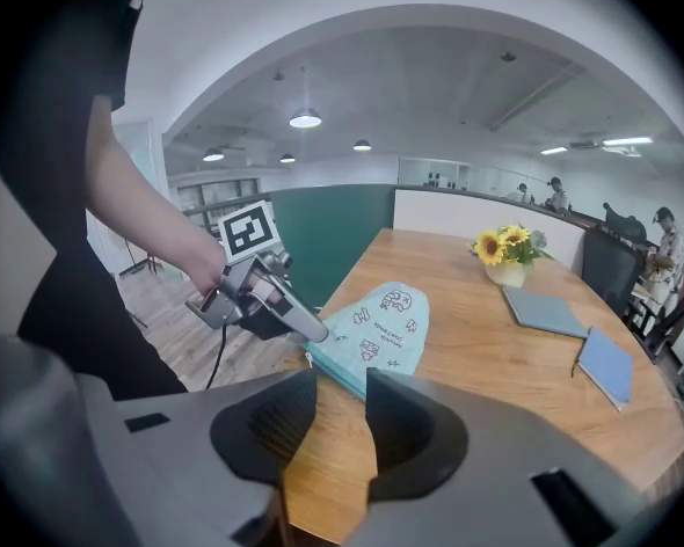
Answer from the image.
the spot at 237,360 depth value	1.01 m
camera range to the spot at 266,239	0.19 m
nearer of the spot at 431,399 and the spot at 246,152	the spot at 431,399
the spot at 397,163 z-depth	4.31 m
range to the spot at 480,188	4.11 m
